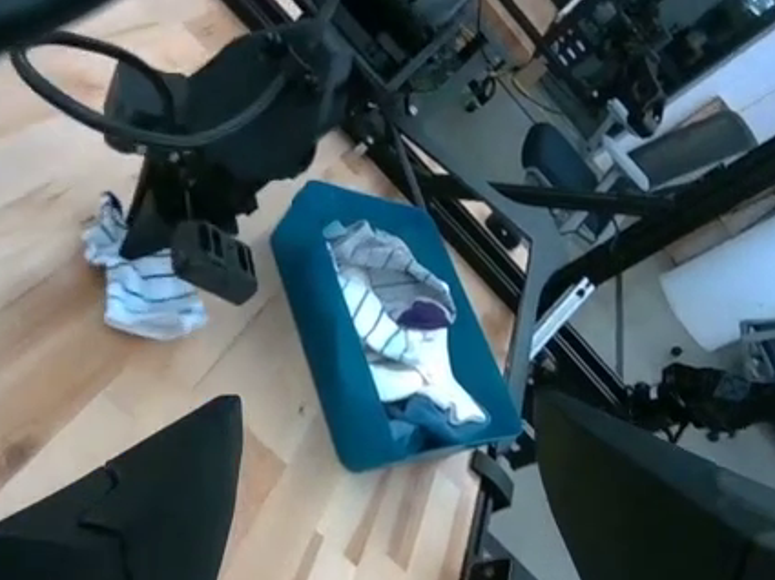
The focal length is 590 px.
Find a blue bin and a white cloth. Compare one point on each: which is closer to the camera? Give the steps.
Blue bin: at (327, 203), depth ≈ 54.8 cm
White cloth: at (157, 310), depth ≈ 41.4 cm
Depths: 41.4 < 54.8
Answer: white cloth
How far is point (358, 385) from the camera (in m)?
0.462
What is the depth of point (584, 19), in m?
2.042
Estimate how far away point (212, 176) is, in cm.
34.5
